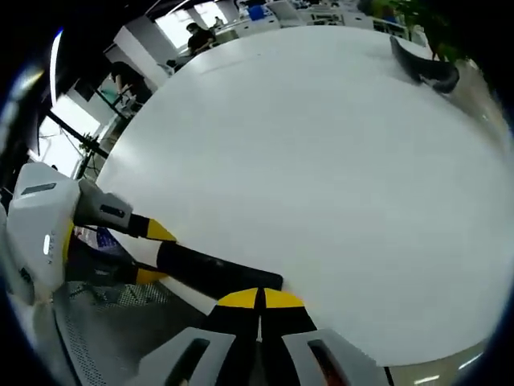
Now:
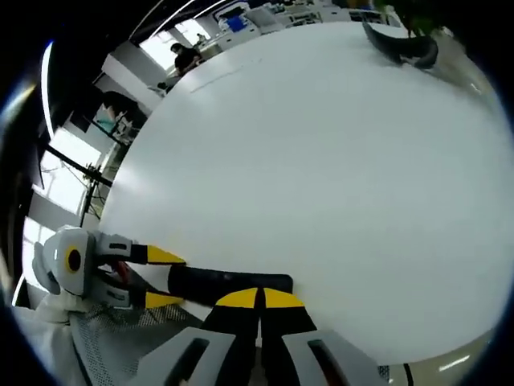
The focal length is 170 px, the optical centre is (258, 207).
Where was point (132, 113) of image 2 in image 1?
[137, 87]
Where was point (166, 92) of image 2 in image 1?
[174, 70]
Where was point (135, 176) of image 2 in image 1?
[132, 151]
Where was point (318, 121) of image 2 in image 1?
[327, 122]
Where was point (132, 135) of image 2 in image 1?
[134, 109]
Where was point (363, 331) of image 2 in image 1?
[345, 334]
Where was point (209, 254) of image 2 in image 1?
[200, 239]
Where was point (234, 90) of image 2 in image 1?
[246, 78]
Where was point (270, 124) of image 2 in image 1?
[278, 117]
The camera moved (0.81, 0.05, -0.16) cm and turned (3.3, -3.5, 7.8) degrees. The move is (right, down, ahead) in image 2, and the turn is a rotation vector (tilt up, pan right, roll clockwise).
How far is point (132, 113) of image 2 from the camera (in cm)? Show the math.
Match in image 1: (137, 87)
Lens distortion: too large to triangulate
Depth ≈ 132.6 cm
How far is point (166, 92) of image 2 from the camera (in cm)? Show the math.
Match in image 1: (174, 70)
Lens distortion: too large to triangulate
Depth ≈ 215.9 cm
